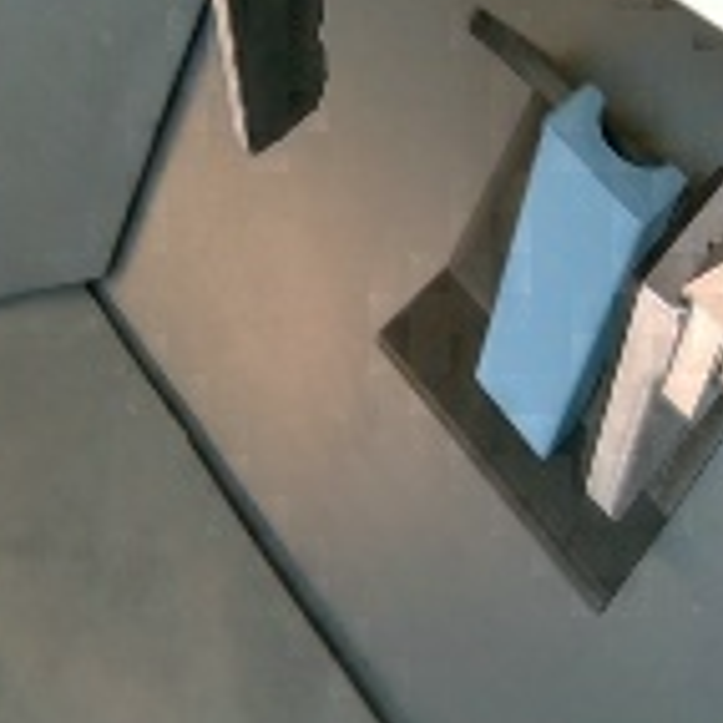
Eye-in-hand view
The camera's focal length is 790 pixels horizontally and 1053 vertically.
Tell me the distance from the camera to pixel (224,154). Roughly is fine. 41 centimeters
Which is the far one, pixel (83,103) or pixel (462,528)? Pixel (83,103)
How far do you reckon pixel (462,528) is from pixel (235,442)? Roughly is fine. 13 centimeters
